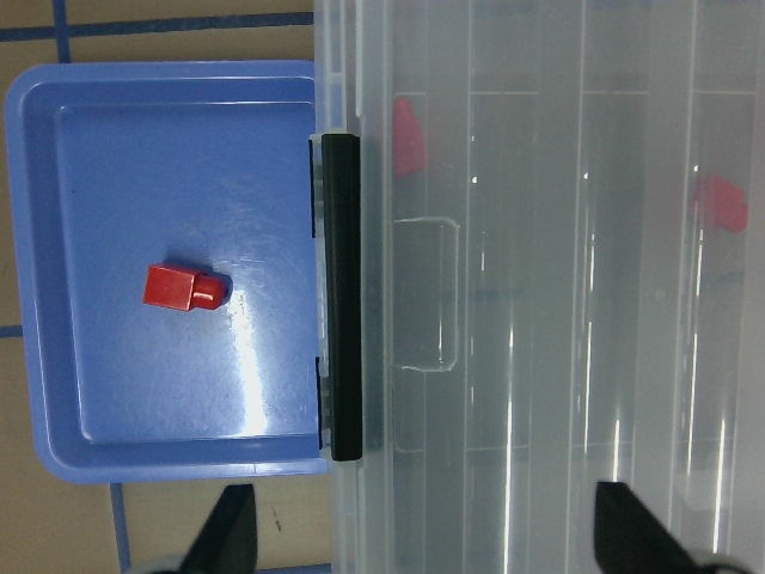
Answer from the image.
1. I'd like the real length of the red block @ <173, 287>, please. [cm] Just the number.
6.0
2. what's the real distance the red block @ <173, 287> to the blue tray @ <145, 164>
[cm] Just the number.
10.7
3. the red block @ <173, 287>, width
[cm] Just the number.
3.3
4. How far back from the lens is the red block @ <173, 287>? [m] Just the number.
0.435
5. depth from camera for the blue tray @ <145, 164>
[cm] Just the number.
45.4
